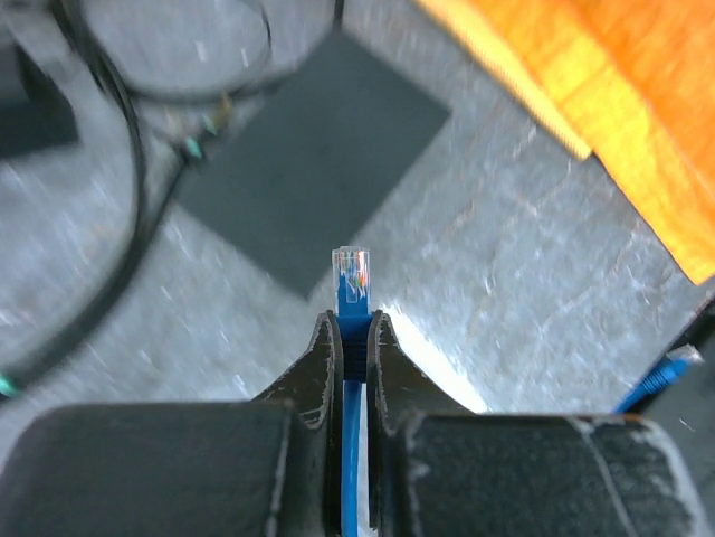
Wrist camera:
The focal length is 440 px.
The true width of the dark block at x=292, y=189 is 3.7 inches.
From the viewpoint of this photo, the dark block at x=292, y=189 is 10.4 inches away.
